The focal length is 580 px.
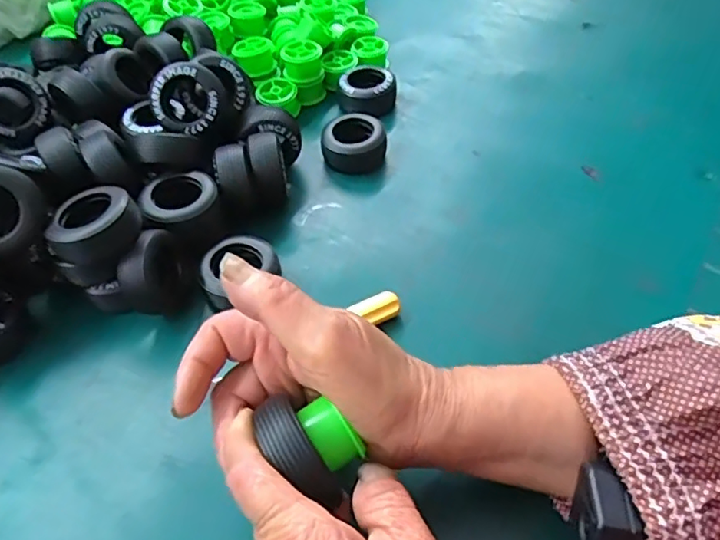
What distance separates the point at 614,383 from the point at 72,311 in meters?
0.313

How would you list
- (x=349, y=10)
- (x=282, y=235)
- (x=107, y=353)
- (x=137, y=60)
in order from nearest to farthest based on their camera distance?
(x=107, y=353)
(x=282, y=235)
(x=137, y=60)
(x=349, y=10)

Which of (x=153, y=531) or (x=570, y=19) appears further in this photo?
(x=570, y=19)

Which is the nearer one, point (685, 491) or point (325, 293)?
point (685, 491)

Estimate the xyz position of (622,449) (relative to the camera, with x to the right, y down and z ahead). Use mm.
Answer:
(100, 68, 221)

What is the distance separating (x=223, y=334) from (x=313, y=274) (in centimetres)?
13.2

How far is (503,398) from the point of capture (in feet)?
0.791

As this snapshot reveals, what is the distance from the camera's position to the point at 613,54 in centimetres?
54.0

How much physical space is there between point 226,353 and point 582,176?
0.303 metres

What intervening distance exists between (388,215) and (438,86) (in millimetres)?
163

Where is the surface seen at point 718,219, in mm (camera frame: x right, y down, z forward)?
(242, -34, 393)

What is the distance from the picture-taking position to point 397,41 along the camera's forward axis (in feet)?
1.808

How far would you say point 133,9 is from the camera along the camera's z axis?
527mm

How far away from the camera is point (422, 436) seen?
0.766 feet

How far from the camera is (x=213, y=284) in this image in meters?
0.345

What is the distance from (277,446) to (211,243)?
0.618 ft

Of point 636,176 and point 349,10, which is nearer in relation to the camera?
point 636,176

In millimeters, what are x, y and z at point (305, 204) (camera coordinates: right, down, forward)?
(-39, -48, 422)

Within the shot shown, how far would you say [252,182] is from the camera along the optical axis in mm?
385

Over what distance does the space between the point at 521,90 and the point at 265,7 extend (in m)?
0.245

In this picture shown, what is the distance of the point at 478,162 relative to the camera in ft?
1.451

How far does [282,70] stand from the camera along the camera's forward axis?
1.633 ft

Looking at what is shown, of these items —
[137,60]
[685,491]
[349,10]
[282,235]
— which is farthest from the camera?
[349,10]
